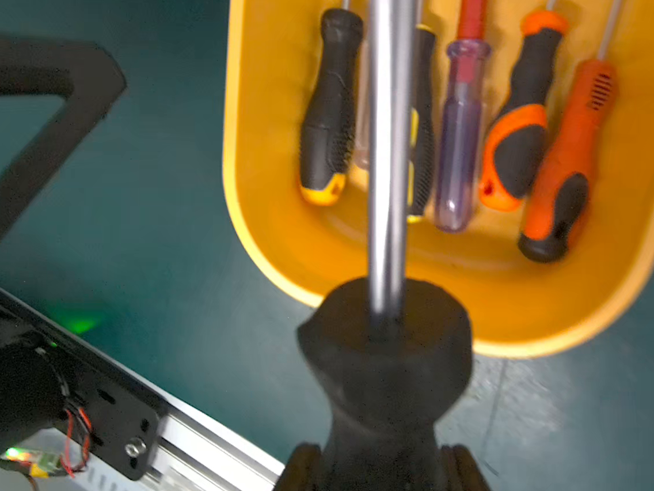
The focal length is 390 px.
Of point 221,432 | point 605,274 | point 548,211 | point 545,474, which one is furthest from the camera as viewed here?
point 221,432

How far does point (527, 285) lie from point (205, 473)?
25.9 cm

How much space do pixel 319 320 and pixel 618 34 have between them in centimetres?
18.5

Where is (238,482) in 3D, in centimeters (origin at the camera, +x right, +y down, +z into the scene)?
(-6.2, 15.7, 27.9)

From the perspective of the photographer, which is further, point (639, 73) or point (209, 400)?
point (209, 400)

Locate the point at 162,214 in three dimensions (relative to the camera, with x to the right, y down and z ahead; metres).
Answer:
(-0.105, -0.018, 0.262)

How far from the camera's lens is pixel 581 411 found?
0.650ft

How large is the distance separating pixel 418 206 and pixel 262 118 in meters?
0.079

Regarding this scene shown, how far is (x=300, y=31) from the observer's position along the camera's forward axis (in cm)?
18.2

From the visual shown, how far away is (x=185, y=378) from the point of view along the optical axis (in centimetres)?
28.0

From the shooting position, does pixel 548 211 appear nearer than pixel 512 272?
Yes

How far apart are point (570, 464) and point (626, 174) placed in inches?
6.20

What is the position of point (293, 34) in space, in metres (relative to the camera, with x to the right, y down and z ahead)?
(-0.014, -0.088, 0.178)

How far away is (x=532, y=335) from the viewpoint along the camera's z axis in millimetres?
142

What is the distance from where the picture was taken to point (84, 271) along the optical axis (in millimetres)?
291

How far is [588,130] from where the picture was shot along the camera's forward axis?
0.155 m

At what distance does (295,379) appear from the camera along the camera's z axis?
252 mm

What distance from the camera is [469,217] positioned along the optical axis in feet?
0.602

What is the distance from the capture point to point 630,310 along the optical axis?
182 millimetres

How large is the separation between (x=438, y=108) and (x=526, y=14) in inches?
2.14

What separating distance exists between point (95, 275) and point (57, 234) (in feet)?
0.127

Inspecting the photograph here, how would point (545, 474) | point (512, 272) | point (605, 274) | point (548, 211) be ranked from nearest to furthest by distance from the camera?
point (605, 274) → point (548, 211) → point (512, 272) → point (545, 474)

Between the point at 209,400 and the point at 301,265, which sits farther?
the point at 209,400
